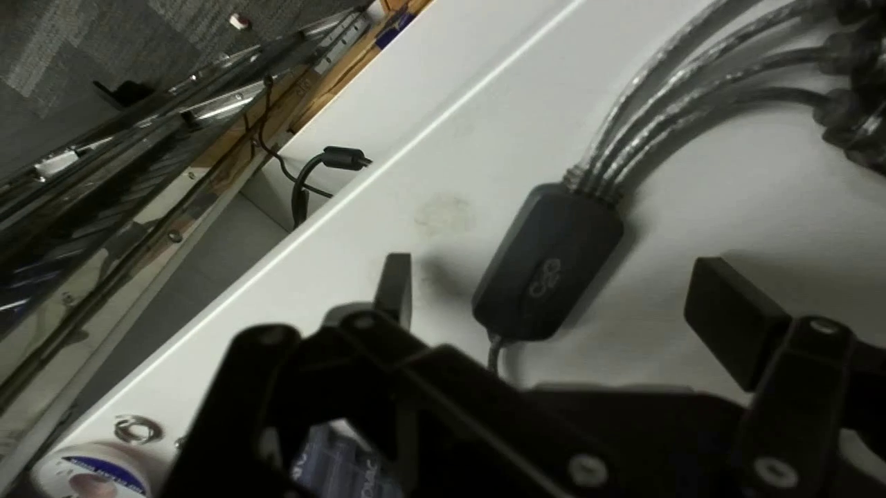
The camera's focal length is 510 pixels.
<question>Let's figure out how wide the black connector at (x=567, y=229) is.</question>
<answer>30mm</answer>
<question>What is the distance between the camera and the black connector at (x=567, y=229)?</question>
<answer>144mm</answer>
